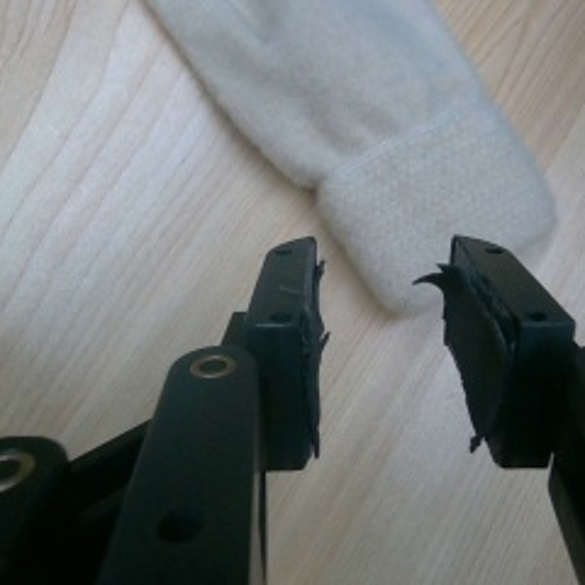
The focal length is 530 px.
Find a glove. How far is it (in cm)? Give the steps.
Location: (340, 79)
Edge pixels: (280, 169), (457, 48)
Size in the image = √((457 - 280)² + (169 - 48)²) = 214 px
Actual size ≈ 7.3 cm
Depth = focal length · actual size / size in the image = 530 · 7.3 / 214 = 18.1 cm
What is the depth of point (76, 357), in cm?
16.4
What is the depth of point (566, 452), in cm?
7.8
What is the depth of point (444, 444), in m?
0.178
